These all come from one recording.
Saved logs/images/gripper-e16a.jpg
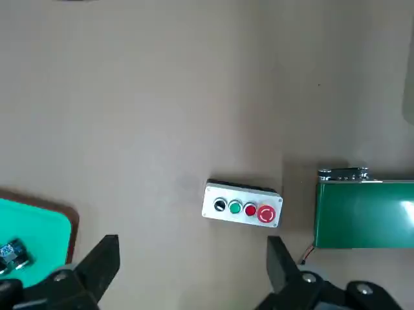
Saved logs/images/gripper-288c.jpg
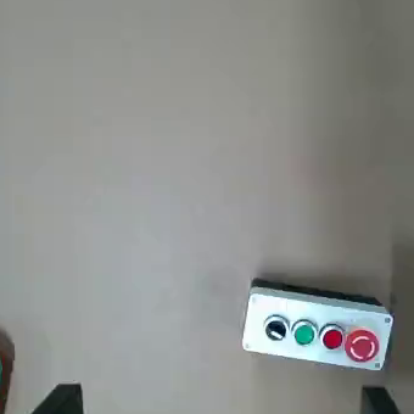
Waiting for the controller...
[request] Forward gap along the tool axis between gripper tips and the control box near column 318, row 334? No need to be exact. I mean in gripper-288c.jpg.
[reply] Approximately 386 millimeters
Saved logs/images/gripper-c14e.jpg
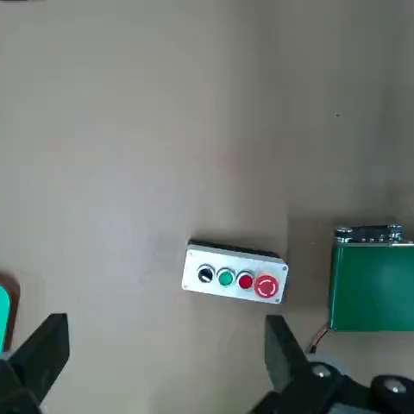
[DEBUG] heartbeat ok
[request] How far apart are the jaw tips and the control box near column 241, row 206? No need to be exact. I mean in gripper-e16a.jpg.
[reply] Approximately 396 millimeters
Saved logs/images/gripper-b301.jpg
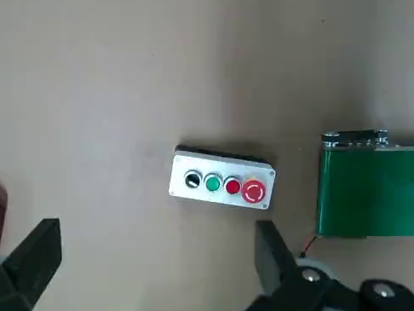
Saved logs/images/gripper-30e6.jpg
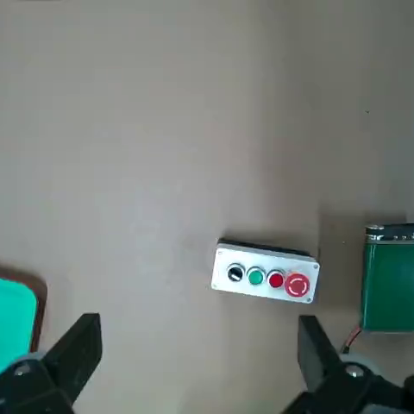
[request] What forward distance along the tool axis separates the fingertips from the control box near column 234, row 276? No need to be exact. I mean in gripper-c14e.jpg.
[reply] Approximately 387 millimeters
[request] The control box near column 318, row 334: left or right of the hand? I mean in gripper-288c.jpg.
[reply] Right
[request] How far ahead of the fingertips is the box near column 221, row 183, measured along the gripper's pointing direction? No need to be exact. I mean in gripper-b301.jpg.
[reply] Approximately 376 millimeters
